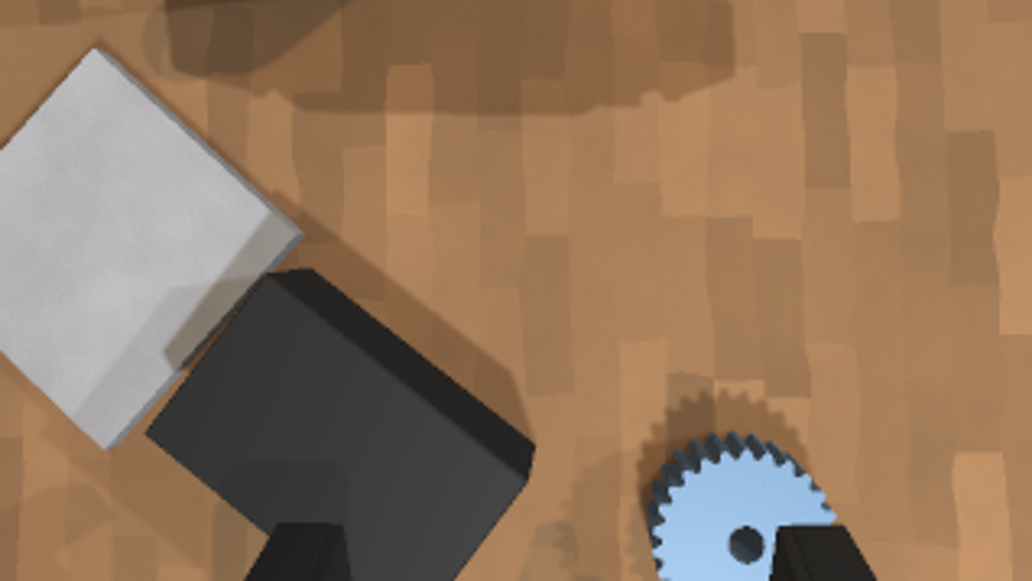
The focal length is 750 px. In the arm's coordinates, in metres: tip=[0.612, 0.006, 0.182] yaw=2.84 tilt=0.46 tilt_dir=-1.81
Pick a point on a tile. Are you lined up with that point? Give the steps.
Tile: pixel (105, 248)
Spot straight below the gripper: (570, 382)
Error right in the picture: about -0.160 m
Error up in the picture: about 0.047 m
Picture right, in the arm's axes = (cos(yaw), sin(yaw)) = (cos(2.84), sin(2.84)) = (-0.955, 0.297)
Picture up, in the arm's axes = (-sin(yaw), cos(yaw)) = (-0.297, -0.955)
Move = error right * picture right + error up * picture up = -0.160 * (-0.955, 0.297) + 0.047 * (-0.297, -0.955) = (0.139, -0.092) m
New position = tip + move = (0.612, 0.006) + (0.139, -0.092) = (0.751, -0.086) m
Length of the move = sqrt(0.139^2 + (-0.092)^2) = 0.167 m
Lined up (within 0.02 m)? 0.167 >= 0.02, so no
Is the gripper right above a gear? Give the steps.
Gear: pixel (709, 517)
Spot straight below the gripper: (570, 382)
Error right in the picture: about 0.043 m
Error up in the picture: about -0.036 m
Picture right, in the arm's axes = (cos(yaw), sin(yaw)) = (cos(2.84), sin(2.84)) = (-0.955, 0.297)
Picture up, in the arm's axes = (-sin(yaw), cos(yaw)) = (-0.297, -0.955)
Move = error right * picture right + error up * picture up = 0.043 * (-0.955, 0.297) + (-0.036) * (-0.297, -0.955) = (-0.030, 0.047) m
New position = tip + move = (0.612, 0.006) + (-0.030, 0.047) = (0.582, 0.053) m
Length of the move = sqrt((-0.030)^2 + 0.047^2) = 0.056 m
Lined up (within 0.02 m)? 0.056 >= 0.02, so no
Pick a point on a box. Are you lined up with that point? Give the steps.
Box: pixel (345, 443)
Spot straight below the gripper: (570, 382)
Error right in the picture: about -0.066 m
Error up in the picture: about -0.010 m
Picture right, in the arm's axes = (cos(yaw), sin(yaw)) = (cos(2.84), sin(2.84)) = (-0.955, 0.297)
Picture up, in the arm's axes = (-sin(yaw), cos(yaw)) = (-0.297, -0.955)
Move = error right * picture right + error up * picture up = -0.066 * (-0.955, 0.297) + (-0.010) * (-0.297, -0.955) = (0.066, -0.010) m
New position = tip + move = (0.612, 0.006) + (0.066, -0.010) = (0.678, -0.004) m
Length of the move = sqrt(0.066^2 + (-0.010)^2) = 0.067 m
Lined up (within 0.02 m)? 0.067 >= 0.02, so no
